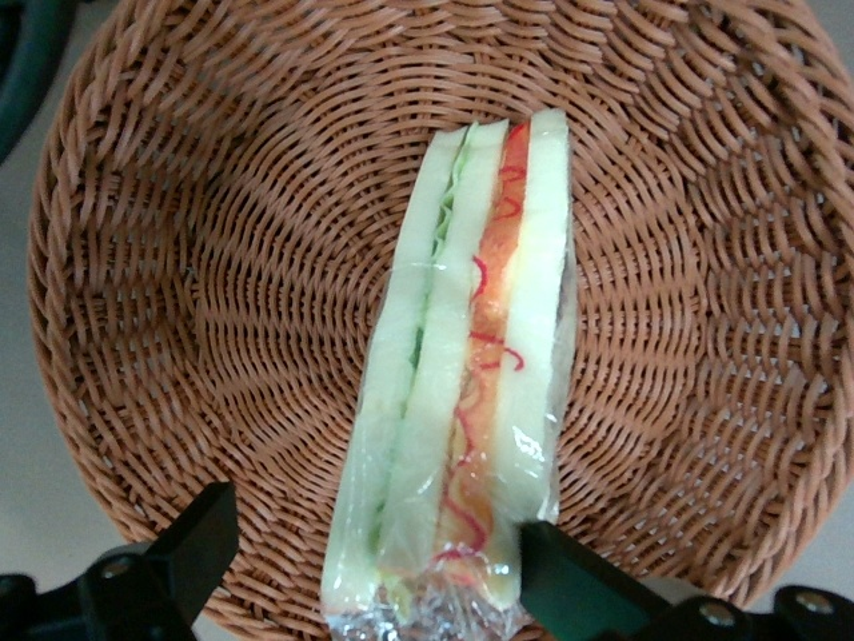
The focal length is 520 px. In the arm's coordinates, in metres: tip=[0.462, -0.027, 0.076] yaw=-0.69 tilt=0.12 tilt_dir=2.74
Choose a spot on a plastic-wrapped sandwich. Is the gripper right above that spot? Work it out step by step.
Plastic-wrapped sandwich: pixel (449, 466)
Spot straight below the gripper: (392, 493)
Offset right in the image: about 0.020 m
Offset up in the image: about 0.019 m
Image right, in the arm's axes = (cos(yaw), sin(yaw)) = (cos(-0.69), sin(-0.69)) = (0.771, -0.637)
Image up, in the arm's axes = (-sin(yaw), cos(yaw)) = (0.637, 0.771)
Move = offset right * image right + offset up * image up = 0.020 * (0.771, -0.637) + 0.019 * (0.637, 0.771) = (0.028, 0.002) m
New position = tip + move = (0.462, -0.027) + (0.028, 0.002) = (0.490, -0.025) m
Length of the move = sqrt(0.028^2 + 0.002^2) = 0.028 m
Lined up (within 0.02 m)? 0.028 >= 0.02, so no
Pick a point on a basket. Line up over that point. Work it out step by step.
Basket: pixel (235, 147)
Spot straight below the gripper: (392, 493)
Offset right in the image: about -0.073 m
Offset up in the image: about 0.116 m
Image right, in the arm's axes = (cos(yaw), sin(yaw)) = (cos(-0.69), sin(-0.69)) = (0.771, -0.637)
Image up, in the arm's axes = (-sin(yaw), cos(yaw)) = (0.637, 0.771)
Move = offset right * image right + offset up * image up = -0.073 * (0.771, -0.637) + 0.116 * (0.637, 0.771) = (0.018, 0.136) m
New position = tip + move = (0.462, -0.027) + (0.018, 0.136) = (0.480, 0.109) m
Length of the move = sqrt(0.018^2 + 0.136^2) = 0.137 m
Lined up to begin with (within 0.02 m)? 0.137 >= 0.02, so no
